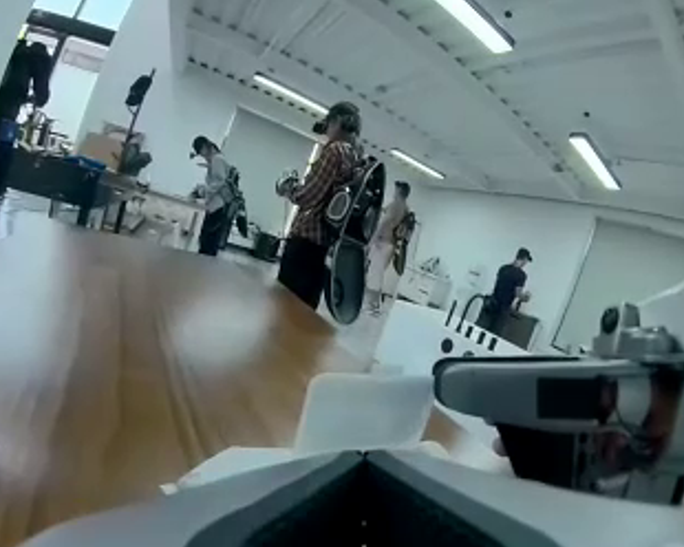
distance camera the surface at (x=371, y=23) 2.39 m
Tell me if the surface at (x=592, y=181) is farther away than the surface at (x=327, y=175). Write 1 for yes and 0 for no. 1
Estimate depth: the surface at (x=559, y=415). 0.14 m
